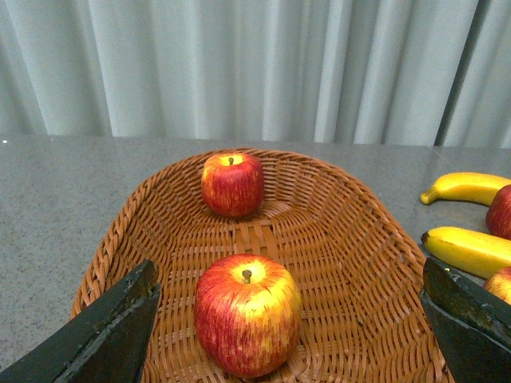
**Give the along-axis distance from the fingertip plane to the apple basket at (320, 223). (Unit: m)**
0.220 m forward.

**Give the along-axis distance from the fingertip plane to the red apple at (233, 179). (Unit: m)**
0.212 m forward.

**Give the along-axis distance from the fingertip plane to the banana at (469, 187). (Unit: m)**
0.301 m forward.

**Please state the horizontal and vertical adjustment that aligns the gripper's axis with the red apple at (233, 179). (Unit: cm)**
It's 3.1 cm to the left and 7.9 cm down in the gripper's frame.

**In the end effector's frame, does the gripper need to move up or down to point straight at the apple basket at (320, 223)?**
The gripper should go down.

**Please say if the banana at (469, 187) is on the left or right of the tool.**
The banana at (469, 187)? right.

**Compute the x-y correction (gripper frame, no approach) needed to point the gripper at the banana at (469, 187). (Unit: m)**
To center the banana at (469, 187) on the tool axis, the gripper moves 0.283 m to the right and 0.135 m down.

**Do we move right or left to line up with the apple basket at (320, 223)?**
Should be right.

